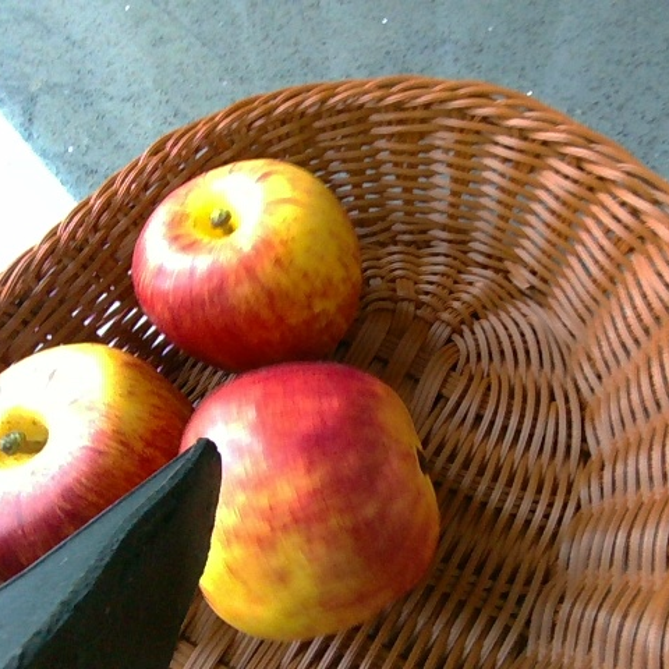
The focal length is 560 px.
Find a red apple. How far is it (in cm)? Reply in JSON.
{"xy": [325, 535], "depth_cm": 12.8}
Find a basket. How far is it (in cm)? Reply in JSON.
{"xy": [556, 319], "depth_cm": 22.9}
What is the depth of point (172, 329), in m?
0.18
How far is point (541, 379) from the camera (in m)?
0.22
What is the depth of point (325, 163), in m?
0.23
